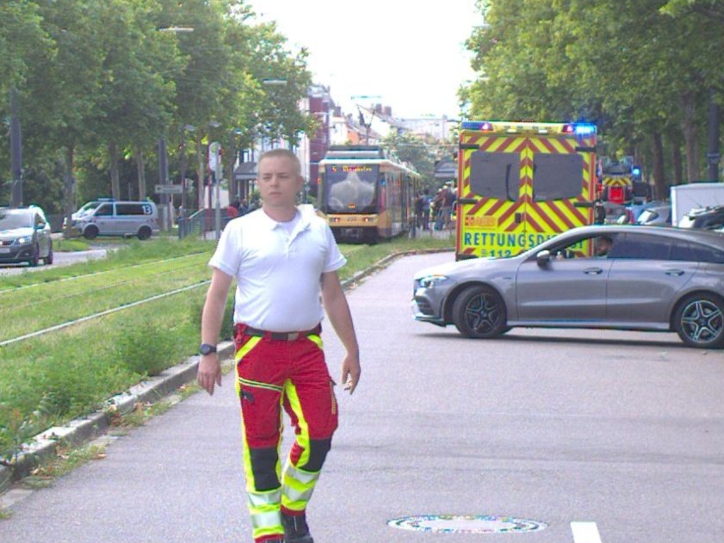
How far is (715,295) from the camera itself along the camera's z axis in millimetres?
35079

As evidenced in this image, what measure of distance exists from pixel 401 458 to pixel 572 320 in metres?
17.4

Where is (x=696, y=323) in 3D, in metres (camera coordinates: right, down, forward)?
(3.97, 0.62, 35.10)

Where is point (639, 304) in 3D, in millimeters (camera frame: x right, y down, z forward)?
(3311, 383, 35246)

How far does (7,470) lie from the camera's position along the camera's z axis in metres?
15.6

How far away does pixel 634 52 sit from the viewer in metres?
76.4

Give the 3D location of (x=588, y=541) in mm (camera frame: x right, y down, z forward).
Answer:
(1046, 1244, 13675)

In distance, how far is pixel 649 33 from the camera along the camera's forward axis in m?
74.7

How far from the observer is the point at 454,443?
62.8ft

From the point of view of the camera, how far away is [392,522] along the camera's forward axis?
564 inches

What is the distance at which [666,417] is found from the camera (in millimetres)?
22105

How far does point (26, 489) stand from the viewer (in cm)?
1553

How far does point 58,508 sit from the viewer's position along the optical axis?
14692mm

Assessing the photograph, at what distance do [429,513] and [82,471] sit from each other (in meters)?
2.65
